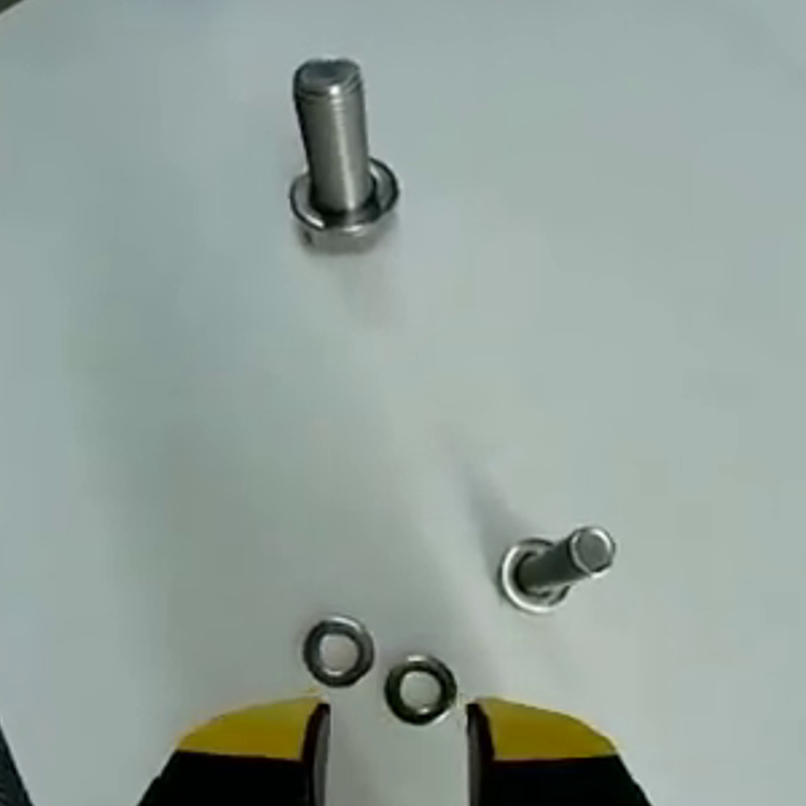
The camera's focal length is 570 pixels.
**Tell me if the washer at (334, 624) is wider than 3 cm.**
no

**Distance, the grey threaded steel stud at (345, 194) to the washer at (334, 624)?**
5 in

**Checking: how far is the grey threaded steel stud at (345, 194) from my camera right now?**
7 in

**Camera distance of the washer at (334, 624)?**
6 in

